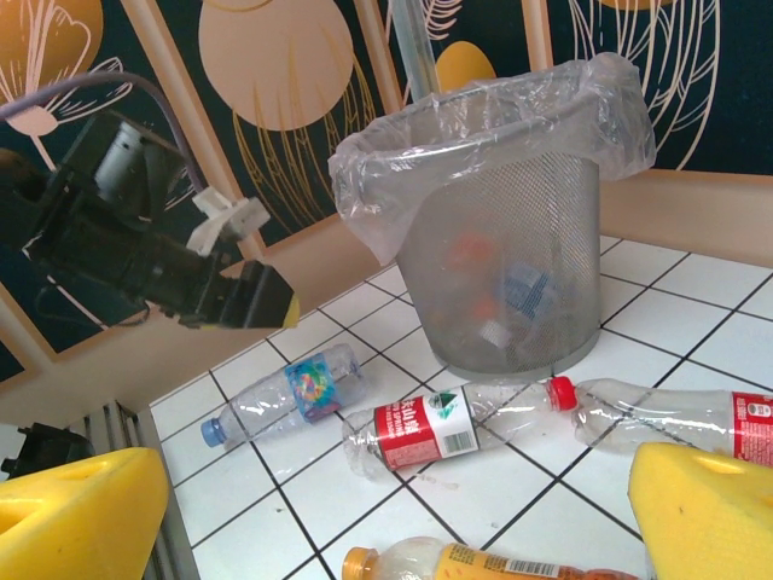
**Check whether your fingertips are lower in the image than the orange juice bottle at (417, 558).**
No

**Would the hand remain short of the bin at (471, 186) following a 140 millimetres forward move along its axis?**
Yes

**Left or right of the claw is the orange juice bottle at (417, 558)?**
Right

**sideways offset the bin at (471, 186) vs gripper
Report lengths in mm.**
67 millimetres right

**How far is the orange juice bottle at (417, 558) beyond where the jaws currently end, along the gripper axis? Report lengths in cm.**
15.0 centimetres

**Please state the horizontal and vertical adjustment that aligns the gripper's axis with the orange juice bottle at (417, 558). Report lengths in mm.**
19 millimetres right, 246 millimetres down

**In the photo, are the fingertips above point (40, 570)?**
Yes

